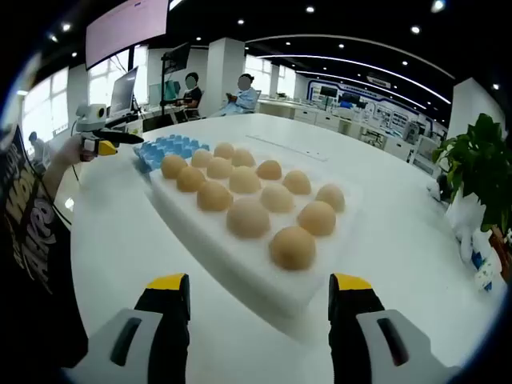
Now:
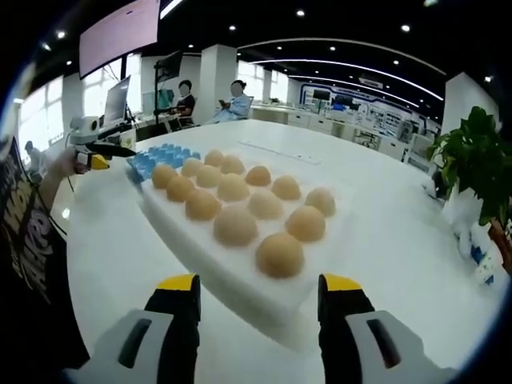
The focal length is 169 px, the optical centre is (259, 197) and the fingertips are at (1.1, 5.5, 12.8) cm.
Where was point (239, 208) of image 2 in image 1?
[251, 201]
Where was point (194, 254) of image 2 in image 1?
[204, 245]
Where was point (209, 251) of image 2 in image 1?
[220, 243]
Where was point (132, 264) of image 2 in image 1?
[139, 254]
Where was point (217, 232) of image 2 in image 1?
[229, 224]
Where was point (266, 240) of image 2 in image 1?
[279, 233]
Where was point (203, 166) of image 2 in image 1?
[213, 158]
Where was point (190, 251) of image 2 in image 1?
[201, 242]
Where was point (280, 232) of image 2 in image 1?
[293, 225]
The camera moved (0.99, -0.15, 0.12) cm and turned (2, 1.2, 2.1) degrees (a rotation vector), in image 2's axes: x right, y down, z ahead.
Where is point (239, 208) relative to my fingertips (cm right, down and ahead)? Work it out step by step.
Same point in image 1: (251, 201)
Lens distortion: small
Without the rotation = (251, 201) rotated by (-2, -1.2, -2.1) degrees = (248, 207)
Shift in x = 248 − 239 = 9 px, too small to triangulate
Estimated depth ≈ 16.7 cm
Right of the camera = (x − centre x) × depth / focal length = (239 − 259) × 16.7 / 169 = -2.0 cm
Down from the camera = (y − centre y) × depth / focal length = (208 − 197) × 16.7 / 169 = 1.1 cm
Offset = (right, down, depth) − fingertips = (-2.0, 1.1, 16.7) − (1.1, 5.5, 12.8) = (-3.1, -4.4, 3.9) cm
Would closing now pinch that exact spot? no
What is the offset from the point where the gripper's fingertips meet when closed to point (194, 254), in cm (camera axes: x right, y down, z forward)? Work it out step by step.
Same point in image 1: (204, 245)
Lens distortion: small
Without the rotation = (204, 245) rotated by (-2, -1.2, -2.1) degrees = (201, 254)
Shift in x = 201 − 194 = 7 px, too small to triangulate
Estimated depth ≈ 15.6 cm
Right of the camera ≈ -6.6 cm
Down from the camera ≈ 5.8 cm
Offset = (right, down, depth) − fingertips = (-6.6, 5.8, 15.6) − (1.1, 5.5, 12.8) = (-7.7, 0.3, 2.8) cm
Would closing now pinch that exact spot? no
